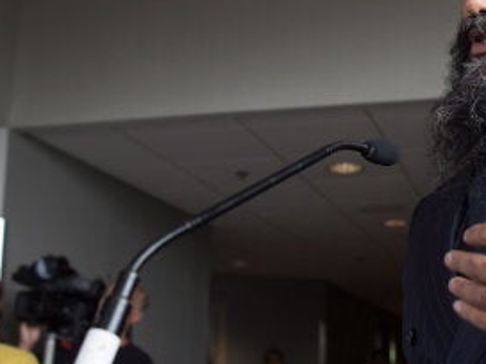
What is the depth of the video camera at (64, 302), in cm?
271.7
